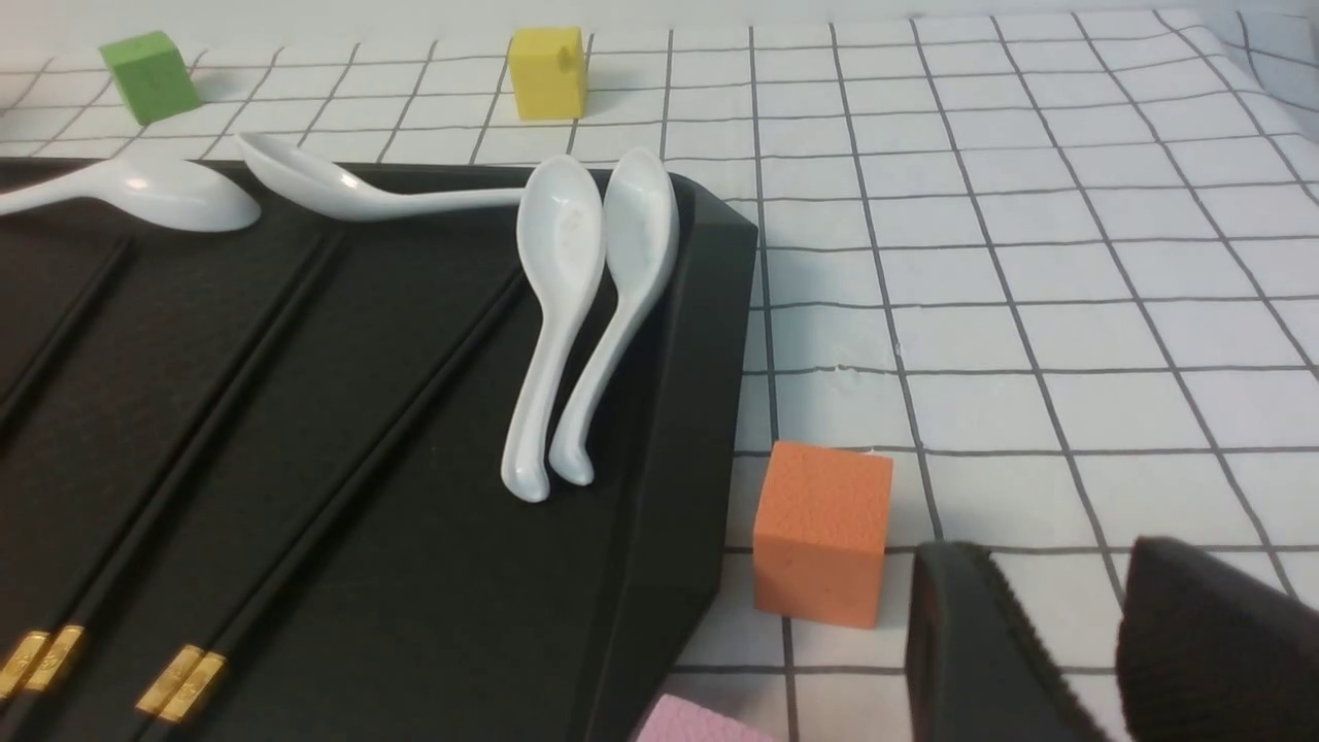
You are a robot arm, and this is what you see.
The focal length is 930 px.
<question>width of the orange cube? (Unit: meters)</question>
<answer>0.037 meters</answer>
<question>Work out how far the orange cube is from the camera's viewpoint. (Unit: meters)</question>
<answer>0.269 meters</answer>
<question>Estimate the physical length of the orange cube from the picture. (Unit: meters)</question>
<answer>0.053 meters</answer>
